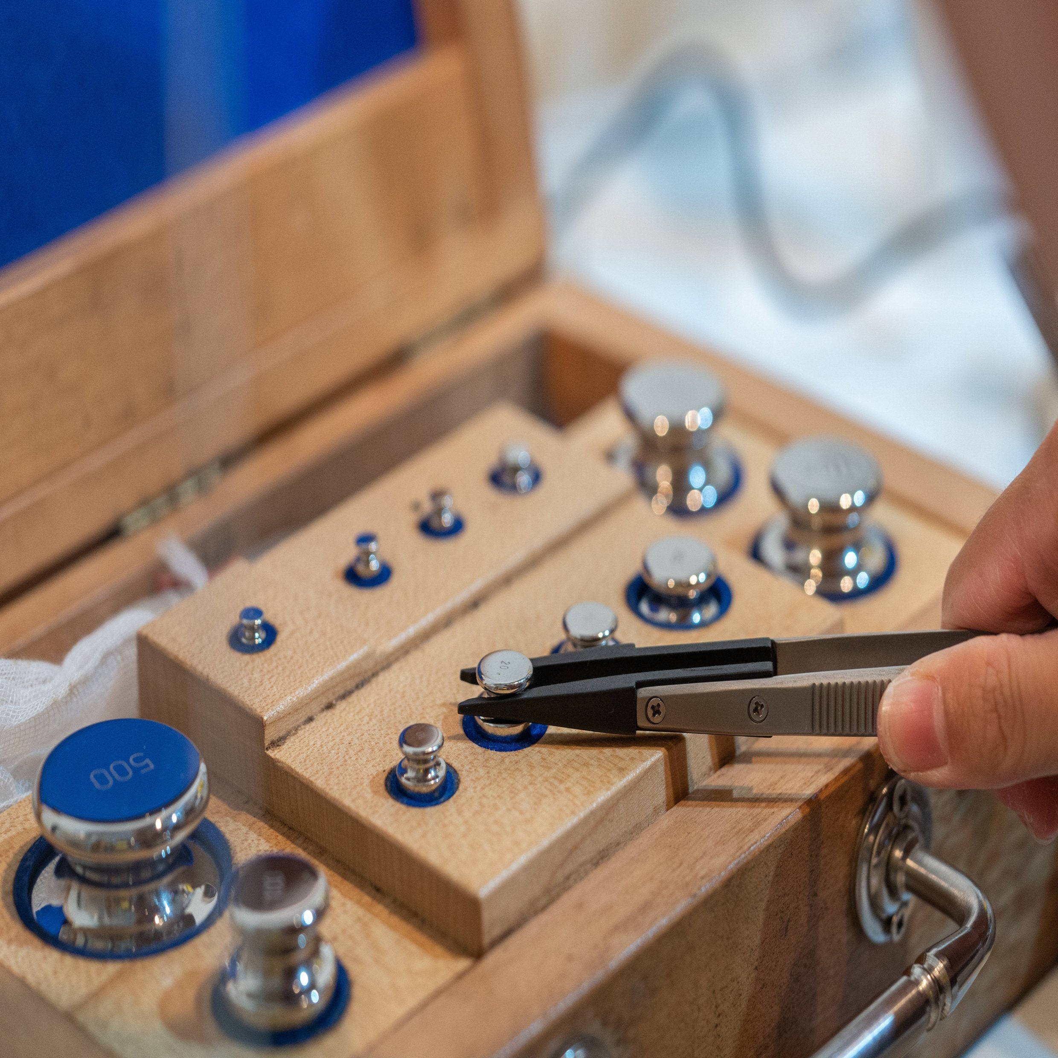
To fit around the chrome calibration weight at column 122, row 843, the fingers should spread 3.8 centimetres.
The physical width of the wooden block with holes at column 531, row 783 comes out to 5.7 centimetres.
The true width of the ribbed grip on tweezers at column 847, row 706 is 1.2 centimetres.
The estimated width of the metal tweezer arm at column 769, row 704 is 1.1 centimetres.
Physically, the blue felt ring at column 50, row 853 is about 4.5 centimetres in length.
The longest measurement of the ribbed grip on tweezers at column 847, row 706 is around 1.8 centimetres.
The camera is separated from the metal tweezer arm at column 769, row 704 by 45.2 centimetres.
